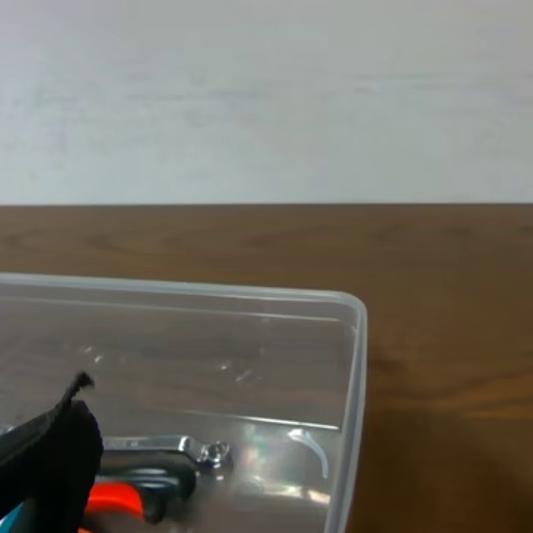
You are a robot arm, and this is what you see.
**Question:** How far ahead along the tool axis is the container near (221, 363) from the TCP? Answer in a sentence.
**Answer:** The along-axis distance from the fingertips to the container near (221, 363) works out to 17.9 cm.

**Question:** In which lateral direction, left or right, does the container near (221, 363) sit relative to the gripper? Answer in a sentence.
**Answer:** From the hand's current position, the container near (221, 363) is to the left.

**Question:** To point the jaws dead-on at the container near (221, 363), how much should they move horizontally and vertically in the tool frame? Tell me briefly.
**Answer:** Move 6.6 cm left and 11.2 cm down.

